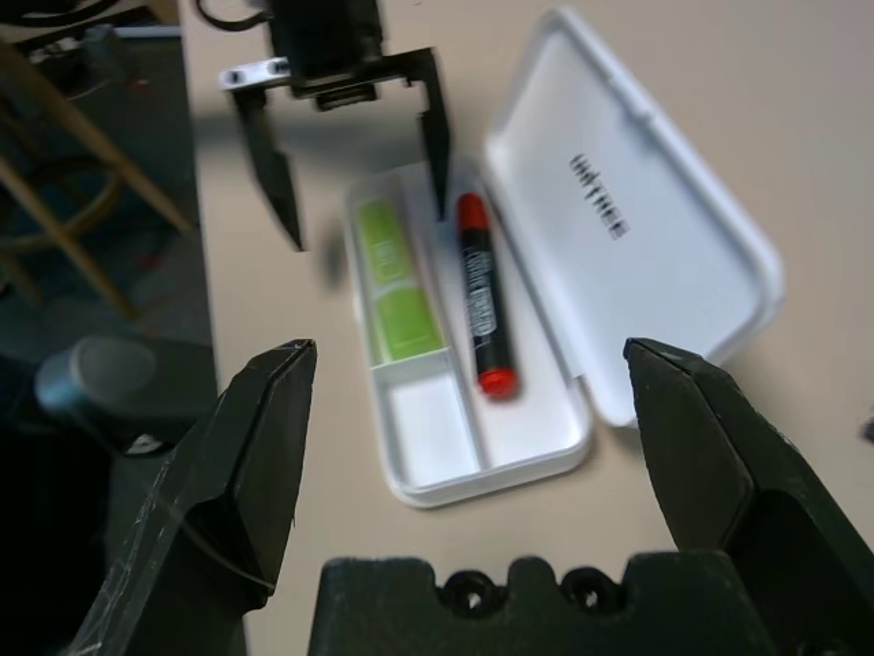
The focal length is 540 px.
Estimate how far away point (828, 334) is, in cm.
22.3
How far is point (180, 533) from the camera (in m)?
0.07
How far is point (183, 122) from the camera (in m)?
1.77
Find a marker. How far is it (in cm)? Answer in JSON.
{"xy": [496, 372], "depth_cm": 22.1}
